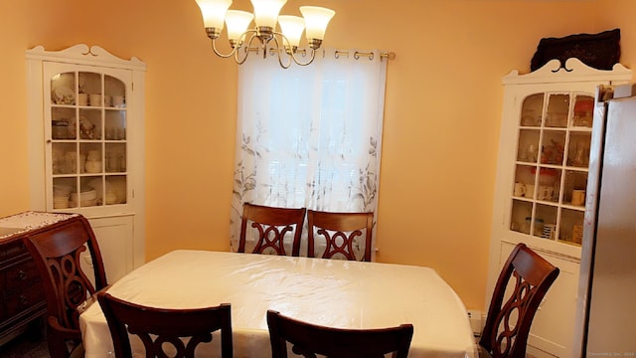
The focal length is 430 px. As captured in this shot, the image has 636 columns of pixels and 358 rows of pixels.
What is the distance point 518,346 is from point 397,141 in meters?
1.79

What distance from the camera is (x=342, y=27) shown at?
123 inches

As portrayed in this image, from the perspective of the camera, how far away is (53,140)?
2.96m

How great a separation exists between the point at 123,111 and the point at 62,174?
1.99 ft

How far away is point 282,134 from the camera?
3.14 m

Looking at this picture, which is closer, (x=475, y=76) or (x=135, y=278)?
(x=135, y=278)

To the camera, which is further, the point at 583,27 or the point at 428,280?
the point at 583,27

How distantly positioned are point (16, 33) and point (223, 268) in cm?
207

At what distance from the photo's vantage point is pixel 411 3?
10.1 feet

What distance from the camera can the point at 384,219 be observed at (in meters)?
3.25

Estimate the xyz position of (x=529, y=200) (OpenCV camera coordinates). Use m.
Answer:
(1.44, 0.15, 2.96)

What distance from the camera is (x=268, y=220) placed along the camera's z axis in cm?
272

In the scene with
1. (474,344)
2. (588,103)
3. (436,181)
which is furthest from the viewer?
(436,181)

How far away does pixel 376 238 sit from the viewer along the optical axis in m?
3.25

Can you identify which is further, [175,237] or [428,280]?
[175,237]

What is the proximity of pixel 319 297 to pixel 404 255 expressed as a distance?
1484mm

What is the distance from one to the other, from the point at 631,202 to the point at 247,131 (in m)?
2.47

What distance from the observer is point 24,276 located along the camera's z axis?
254 cm

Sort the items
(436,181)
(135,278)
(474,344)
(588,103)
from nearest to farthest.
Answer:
1. (474,344)
2. (135,278)
3. (588,103)
4. (436,181)

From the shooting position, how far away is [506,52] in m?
3.04

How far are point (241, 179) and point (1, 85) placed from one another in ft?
5.31

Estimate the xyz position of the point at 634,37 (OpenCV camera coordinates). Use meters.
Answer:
(1.84, -0.82, 2.52)

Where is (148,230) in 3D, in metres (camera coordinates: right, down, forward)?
(-1.30, 0.39, 3.34)
